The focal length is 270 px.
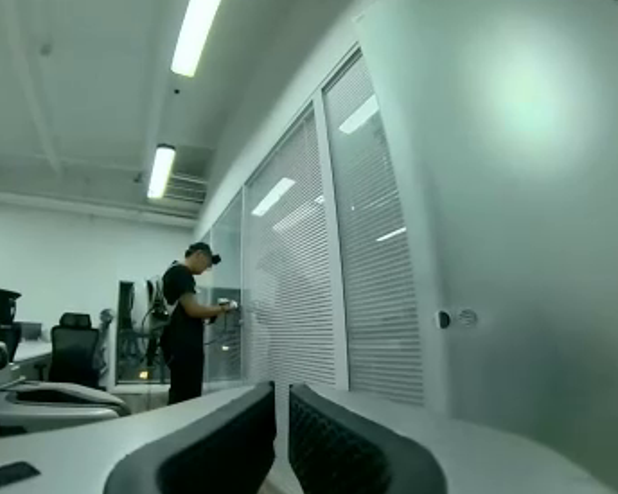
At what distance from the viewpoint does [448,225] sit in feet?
2.444

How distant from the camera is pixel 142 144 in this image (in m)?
3.295

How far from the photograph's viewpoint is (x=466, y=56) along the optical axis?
70.6cm

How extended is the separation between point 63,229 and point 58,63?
2.746 meters

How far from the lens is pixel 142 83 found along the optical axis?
7.937ft

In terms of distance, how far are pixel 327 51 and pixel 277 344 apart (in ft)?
5.870

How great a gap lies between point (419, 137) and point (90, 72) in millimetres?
3317

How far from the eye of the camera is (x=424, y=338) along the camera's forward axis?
0.756 metres

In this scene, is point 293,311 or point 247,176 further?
point 247,176

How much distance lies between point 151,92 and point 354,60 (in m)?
2.543

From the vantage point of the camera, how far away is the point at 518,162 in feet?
1.924

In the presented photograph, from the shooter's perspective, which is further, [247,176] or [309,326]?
[247,176]

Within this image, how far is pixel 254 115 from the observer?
2.417 meters

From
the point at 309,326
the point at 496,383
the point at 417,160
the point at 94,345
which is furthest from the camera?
the point at 94,345

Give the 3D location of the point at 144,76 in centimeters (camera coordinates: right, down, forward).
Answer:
(-174.8, -187.6, 233.8)

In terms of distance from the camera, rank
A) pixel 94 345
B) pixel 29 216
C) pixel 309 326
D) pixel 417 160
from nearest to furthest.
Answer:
pixel 417 160, pixel 309 326, pixel 94 345, pixel 29 216

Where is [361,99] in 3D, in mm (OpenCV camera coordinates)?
(252, -673, 1153)

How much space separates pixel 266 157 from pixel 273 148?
0.124 m

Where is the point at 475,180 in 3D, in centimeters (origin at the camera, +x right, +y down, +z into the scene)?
(46.0, -18.1, 68.6)

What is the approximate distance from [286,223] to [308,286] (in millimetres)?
458

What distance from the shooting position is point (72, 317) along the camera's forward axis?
2.200 metres

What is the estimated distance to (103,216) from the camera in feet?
12.583

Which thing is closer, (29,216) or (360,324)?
(360,324)
